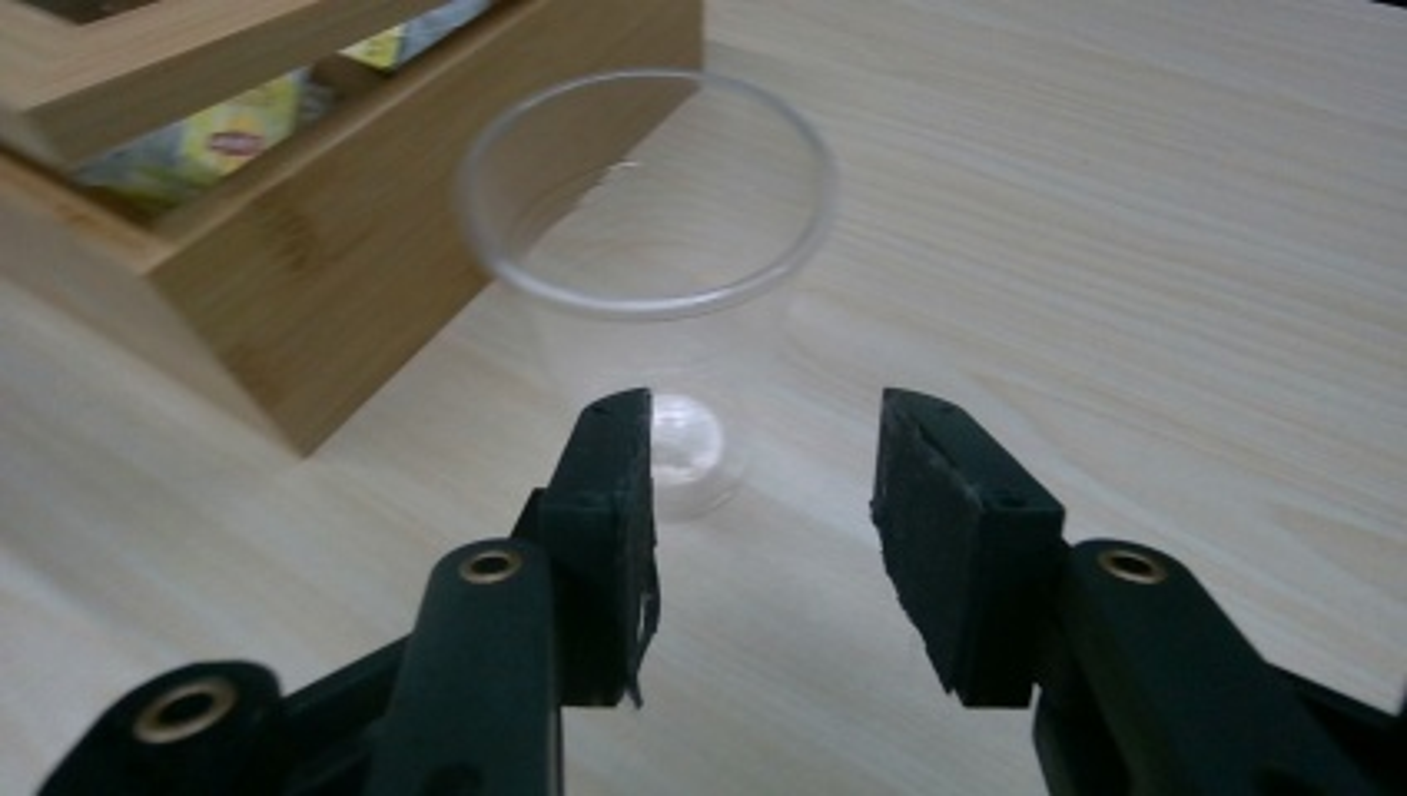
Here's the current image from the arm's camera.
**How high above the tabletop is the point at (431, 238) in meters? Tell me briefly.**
Relative to the tabletop, the height of the point at (431, 238) is 0.032 m.

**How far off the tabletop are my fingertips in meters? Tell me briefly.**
The fingertips are 0.083 m off the tabletop.

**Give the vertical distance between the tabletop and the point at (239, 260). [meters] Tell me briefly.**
Measured up from the tabletop, the point at (239, 260) is at 0.065 m.

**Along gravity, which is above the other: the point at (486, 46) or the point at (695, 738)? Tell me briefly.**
Of the point at (486, 46) and the point at (695, 738), the point at (486, 46) is higher.

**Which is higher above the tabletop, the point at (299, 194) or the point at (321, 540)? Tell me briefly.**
Of the point at (299, 194) and the point at (321, 540), the point at (299, 194) is higher.

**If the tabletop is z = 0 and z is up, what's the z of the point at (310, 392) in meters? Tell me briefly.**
Measured up from the tabletop, the point at (310, 392) is at 0.019 m.

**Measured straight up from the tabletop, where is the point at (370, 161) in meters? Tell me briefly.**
Measured up from the tabletop, the point at (370, 161) is at 0.065 m.

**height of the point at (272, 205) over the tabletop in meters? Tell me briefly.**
The point at (272, 205) is 0.071 m above the tabletop.

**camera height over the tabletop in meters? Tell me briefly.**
The camera is 0.179 m above the tabletop.

